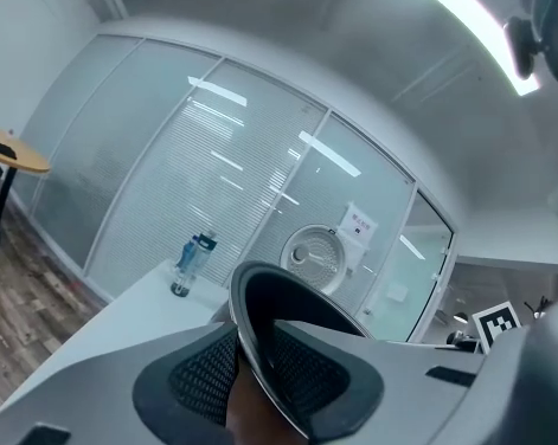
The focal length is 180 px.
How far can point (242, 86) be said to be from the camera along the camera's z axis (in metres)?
1.301

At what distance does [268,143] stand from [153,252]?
1182mm

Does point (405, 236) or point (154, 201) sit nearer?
point (154, 201)

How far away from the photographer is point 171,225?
1.130 m

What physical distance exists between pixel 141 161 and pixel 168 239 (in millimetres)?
651

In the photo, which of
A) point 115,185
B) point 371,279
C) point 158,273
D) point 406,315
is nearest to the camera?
point 158,273

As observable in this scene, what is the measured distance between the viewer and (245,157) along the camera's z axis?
1270 millimetres

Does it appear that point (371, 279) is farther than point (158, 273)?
Yes

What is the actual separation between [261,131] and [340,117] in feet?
2.381

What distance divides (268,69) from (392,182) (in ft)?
4.954

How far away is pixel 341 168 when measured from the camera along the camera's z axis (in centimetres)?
143.4

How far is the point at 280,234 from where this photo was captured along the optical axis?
51.19 inches

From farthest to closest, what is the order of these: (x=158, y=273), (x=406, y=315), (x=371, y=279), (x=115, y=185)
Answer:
(x=406, y=315), (x=371, y=279), (x=115, y=185), (x=158, y=273)

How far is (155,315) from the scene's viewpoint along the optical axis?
37.4 centimetres

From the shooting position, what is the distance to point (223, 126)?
1248 mm

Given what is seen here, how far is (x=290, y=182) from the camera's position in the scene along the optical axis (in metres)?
1.334

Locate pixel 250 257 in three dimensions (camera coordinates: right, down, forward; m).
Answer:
(-0.200, 0.249, 1.244)

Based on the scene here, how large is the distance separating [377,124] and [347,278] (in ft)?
4.731

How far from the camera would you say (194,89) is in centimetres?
121.2

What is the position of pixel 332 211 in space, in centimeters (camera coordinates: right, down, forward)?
(41.6, -8.9, 139.6)

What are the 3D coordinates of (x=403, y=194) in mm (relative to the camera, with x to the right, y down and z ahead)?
(1180, -270, 1563)

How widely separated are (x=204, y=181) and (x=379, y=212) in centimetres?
144.5

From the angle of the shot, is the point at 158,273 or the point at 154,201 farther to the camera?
the point at 154,201
